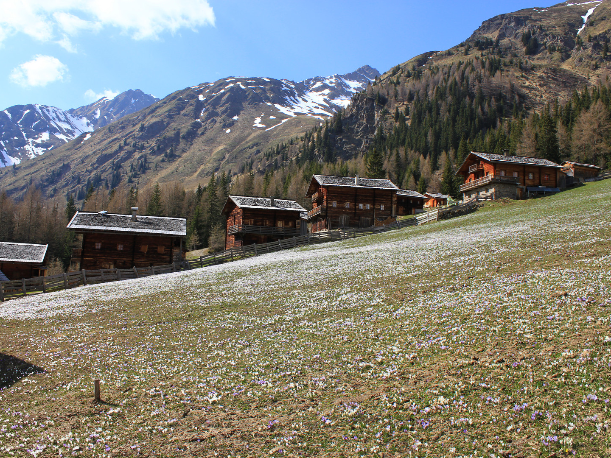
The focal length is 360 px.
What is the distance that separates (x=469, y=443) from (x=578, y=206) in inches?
1666

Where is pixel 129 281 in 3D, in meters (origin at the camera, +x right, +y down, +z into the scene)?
(-19.25, 5.73, 38.86)

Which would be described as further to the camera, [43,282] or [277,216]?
[277,216]

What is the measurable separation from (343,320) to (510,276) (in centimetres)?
877

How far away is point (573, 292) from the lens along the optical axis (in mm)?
13867

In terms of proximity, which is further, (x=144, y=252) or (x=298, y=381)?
(x=144, y=252)

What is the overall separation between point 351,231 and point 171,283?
3287 centimetres

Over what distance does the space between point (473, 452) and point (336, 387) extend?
3787mm

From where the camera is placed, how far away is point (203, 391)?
10.2 metres

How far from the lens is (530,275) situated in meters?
17.1

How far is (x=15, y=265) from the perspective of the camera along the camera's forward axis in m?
58.3

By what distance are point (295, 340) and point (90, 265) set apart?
49247mm

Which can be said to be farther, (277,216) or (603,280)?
(277,216)

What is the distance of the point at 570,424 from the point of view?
7.06 metres

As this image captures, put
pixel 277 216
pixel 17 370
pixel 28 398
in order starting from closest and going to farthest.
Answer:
pixel 28 398 → pixel 17 370 → pixel 277 216

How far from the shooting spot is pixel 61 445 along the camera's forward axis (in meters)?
7.91

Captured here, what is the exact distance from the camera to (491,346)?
1085 cm

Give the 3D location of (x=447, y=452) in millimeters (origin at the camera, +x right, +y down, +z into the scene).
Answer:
(2671, 4206, 6875)

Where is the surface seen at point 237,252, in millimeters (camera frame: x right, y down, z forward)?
(-10166, 3589, 53445)

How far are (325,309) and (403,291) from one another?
429cm

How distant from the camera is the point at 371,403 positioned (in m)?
8.89

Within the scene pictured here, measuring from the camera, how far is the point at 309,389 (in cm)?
990

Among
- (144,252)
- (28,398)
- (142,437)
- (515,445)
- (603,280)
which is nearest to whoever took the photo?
(515,445)
